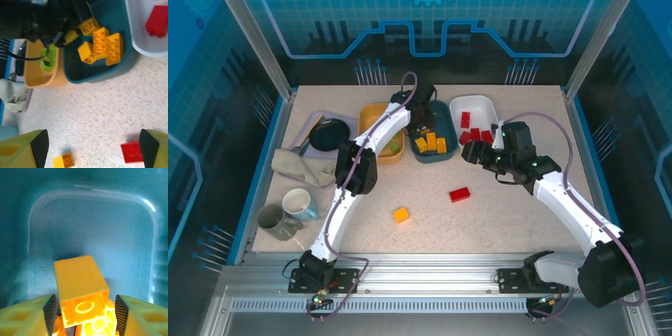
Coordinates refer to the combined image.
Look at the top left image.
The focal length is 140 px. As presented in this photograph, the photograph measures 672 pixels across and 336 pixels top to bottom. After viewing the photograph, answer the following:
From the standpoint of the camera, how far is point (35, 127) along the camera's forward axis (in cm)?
47.0

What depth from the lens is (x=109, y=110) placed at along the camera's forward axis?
292 millimetres

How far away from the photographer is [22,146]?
2.70 inches

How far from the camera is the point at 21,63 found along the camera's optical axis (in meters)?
0.569

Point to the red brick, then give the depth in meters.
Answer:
(132, 152), 0.226 meters

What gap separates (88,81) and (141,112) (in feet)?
0.380

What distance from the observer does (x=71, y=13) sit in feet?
0.760

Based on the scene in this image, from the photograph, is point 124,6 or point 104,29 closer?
point 124,6

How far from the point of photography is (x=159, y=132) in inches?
3.16

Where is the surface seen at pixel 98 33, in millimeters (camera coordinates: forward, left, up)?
(314, -34, 116)

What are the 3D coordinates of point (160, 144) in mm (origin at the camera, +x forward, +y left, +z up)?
(65, -38, -30)

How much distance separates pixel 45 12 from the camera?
0.226 m

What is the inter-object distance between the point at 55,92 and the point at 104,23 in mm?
238

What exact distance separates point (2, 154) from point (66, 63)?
0.857 feet

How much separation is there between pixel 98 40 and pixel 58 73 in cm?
12.5

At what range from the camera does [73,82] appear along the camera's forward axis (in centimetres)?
28.1

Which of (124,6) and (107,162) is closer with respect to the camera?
(124,6)

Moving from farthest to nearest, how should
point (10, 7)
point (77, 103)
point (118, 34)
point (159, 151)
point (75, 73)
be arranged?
point (77, 103) → point (75, 73) → point (118, 34) → point (10, 7) → point (159, 151)
